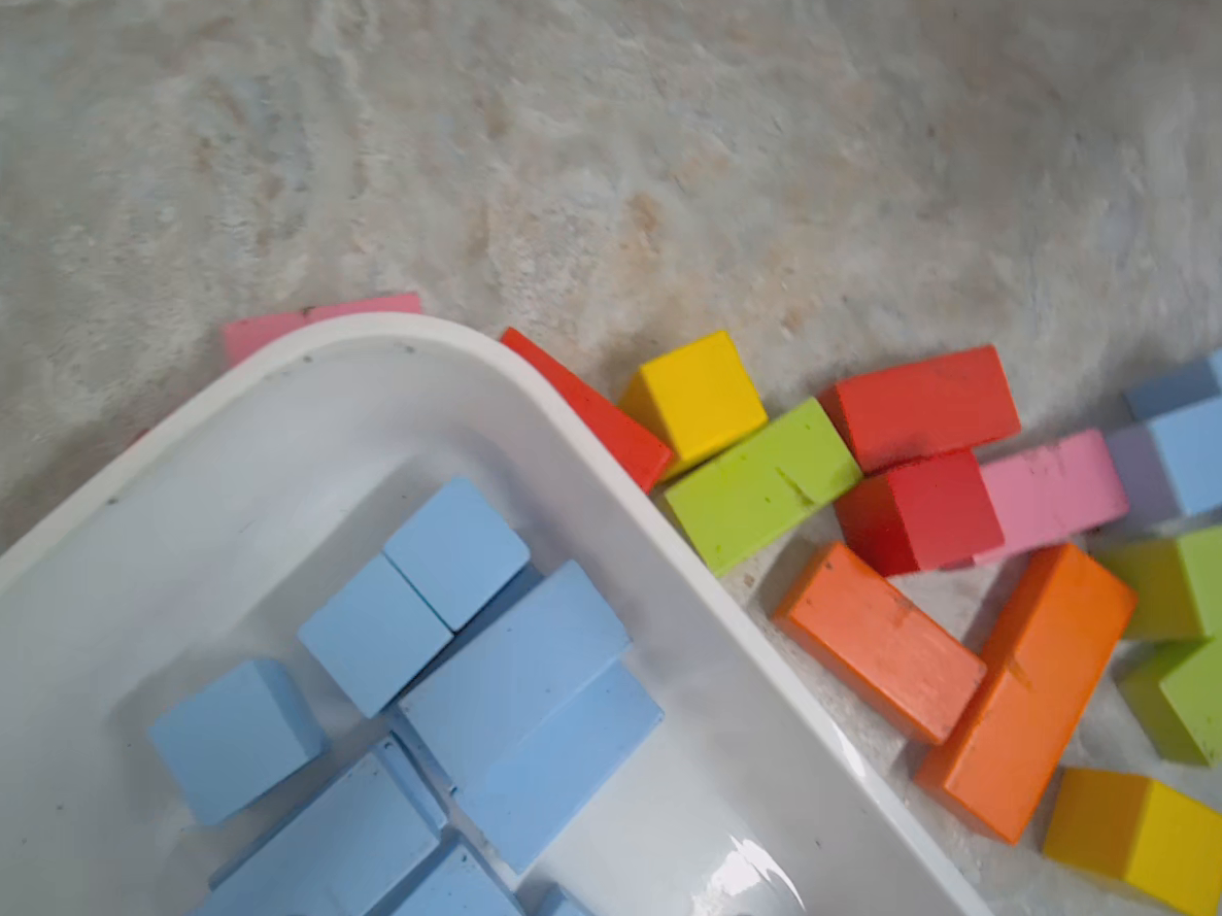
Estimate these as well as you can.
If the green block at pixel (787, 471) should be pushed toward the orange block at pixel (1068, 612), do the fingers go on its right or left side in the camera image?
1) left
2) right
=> 1)
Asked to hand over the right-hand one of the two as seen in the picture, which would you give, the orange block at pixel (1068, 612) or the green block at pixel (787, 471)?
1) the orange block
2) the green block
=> 1)
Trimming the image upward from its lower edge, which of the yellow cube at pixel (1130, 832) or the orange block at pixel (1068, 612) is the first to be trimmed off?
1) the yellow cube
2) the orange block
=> 1)
